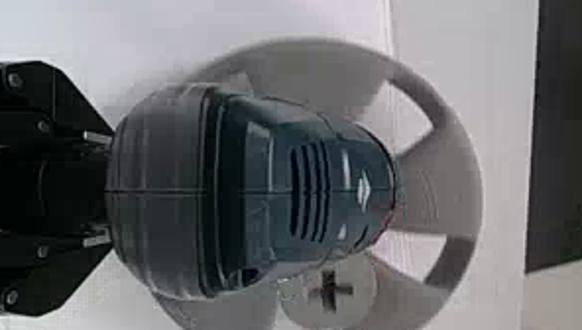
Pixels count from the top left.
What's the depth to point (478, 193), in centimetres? 33.1 centimetres
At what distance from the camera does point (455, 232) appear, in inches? 13.4 inches
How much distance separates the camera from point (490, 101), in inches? 40.9 inches
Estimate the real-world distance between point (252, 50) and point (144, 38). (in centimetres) 10.0 centimetres
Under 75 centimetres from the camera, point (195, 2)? yes
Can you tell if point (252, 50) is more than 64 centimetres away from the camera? no
